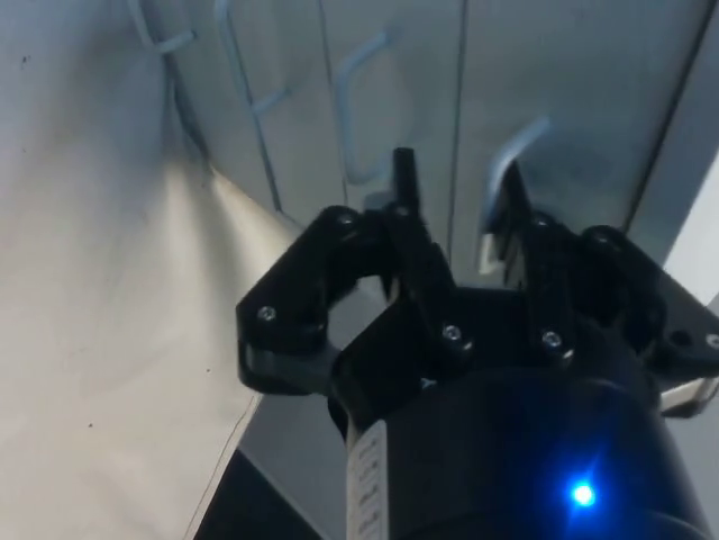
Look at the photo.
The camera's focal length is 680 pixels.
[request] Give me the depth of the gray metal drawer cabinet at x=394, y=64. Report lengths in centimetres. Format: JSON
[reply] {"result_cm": 27.3}
